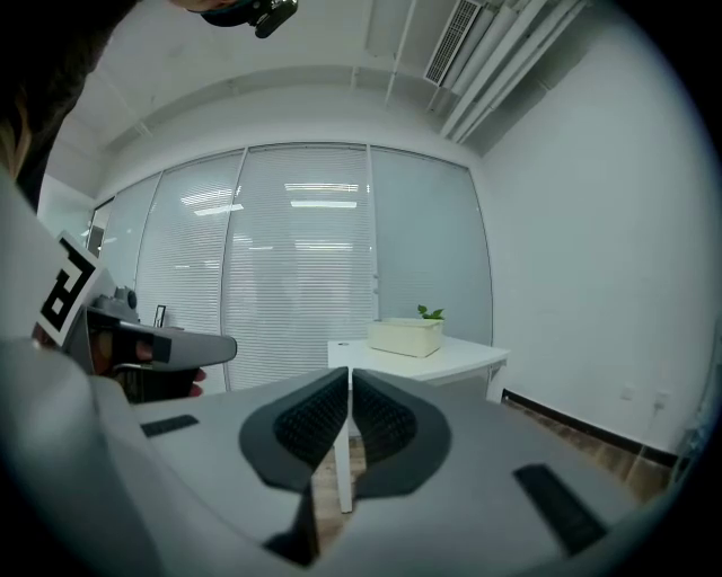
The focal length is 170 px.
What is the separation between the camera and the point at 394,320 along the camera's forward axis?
103.7 centimetres

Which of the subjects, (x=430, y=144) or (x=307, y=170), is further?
(x=430, y=144)

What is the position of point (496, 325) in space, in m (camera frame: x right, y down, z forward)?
(1.259, 0.343, 1.274)

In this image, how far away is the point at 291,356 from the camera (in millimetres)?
1048

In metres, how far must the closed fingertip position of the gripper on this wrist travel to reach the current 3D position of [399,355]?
0.72

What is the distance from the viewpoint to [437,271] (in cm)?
124.7

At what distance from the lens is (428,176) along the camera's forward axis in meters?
1.33

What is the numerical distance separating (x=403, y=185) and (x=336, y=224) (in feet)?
2.23

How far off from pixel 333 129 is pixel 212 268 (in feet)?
5.20

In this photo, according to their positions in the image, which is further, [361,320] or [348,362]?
[361,320]

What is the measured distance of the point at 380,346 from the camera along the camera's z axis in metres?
0.83

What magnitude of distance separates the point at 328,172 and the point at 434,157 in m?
1.06

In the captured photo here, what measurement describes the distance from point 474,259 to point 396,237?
751mm

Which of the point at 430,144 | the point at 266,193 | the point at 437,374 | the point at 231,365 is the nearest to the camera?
the point at 437,374

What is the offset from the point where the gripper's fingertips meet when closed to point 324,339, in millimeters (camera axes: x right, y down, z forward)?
(-215, 295, 982)

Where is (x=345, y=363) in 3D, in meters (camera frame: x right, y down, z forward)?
(-0.050, 0.316, 0.670)

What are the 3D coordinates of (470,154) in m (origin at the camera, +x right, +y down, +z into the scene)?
(1.289, -1.512, 1.437)

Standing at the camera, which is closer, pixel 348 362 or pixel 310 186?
pixel 348 362

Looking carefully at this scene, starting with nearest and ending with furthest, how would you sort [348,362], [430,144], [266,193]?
[348,362]
[266,193]
[430,144]

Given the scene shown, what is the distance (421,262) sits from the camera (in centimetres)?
123.4

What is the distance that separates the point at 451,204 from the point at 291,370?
1860 mm

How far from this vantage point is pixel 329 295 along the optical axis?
112.0cm

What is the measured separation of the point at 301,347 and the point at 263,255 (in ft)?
2.24

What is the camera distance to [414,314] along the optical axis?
1.19 m

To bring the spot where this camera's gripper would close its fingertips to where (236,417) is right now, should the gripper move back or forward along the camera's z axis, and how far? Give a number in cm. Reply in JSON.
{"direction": "back", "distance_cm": 5.6}

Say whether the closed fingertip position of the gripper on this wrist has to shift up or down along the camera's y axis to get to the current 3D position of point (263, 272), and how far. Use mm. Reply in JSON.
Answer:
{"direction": "up", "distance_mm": 156}

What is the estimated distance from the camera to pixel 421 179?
1311 millimetres
